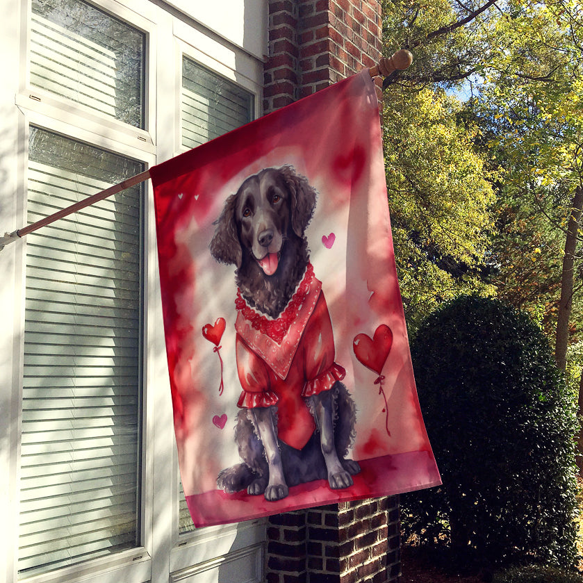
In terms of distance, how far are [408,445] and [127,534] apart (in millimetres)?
1846

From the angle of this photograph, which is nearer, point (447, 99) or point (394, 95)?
point (394, 95)

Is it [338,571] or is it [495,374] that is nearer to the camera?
[338,571]

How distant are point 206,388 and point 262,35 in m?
3.02

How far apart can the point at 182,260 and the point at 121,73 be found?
1.55 m

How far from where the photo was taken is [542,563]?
594cm

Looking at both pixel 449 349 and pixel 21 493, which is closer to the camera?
pixel 21 493

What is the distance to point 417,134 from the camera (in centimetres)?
1182

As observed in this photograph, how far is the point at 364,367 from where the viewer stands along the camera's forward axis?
238 centimetres

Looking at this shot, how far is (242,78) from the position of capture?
15.1 feet

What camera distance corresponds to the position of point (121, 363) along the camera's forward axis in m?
3.56

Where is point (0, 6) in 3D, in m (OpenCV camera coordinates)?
(-1.25, -1.22, 2.97)

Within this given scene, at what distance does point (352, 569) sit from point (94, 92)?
3.27 meters

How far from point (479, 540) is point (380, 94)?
153 inches

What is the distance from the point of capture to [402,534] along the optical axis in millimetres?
6636

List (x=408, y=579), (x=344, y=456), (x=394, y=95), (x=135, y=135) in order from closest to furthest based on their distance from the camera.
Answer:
(x=344, y=456), (x=135, y=135), (x=408, y=579), (x=394, y=95)

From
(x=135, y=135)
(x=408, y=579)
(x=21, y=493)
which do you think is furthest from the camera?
(x=408, y=579)

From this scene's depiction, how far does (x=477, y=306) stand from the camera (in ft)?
21.1

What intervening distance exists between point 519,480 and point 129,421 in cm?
376

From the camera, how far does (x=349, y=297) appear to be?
2414 millimetres

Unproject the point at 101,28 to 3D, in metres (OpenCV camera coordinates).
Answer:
(-0.98, -1.36, 3.59)

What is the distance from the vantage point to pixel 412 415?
233 cm

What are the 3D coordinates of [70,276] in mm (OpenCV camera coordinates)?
(-1061, -70, 3312)
